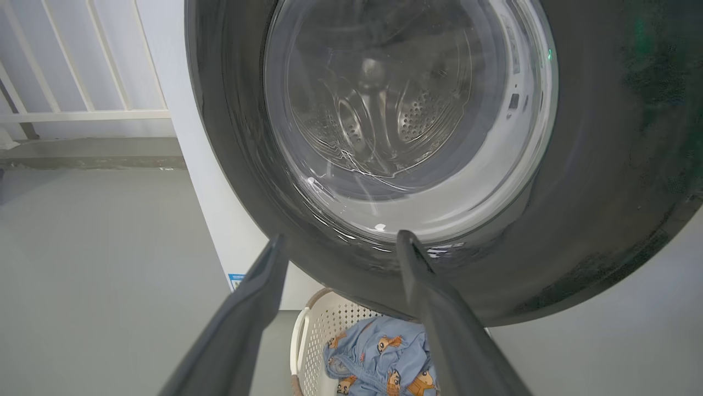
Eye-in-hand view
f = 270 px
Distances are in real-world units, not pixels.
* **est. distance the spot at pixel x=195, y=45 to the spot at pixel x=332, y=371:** 530 millimetres
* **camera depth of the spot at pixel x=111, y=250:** 759 millimetres
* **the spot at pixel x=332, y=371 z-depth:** 479 millimetres
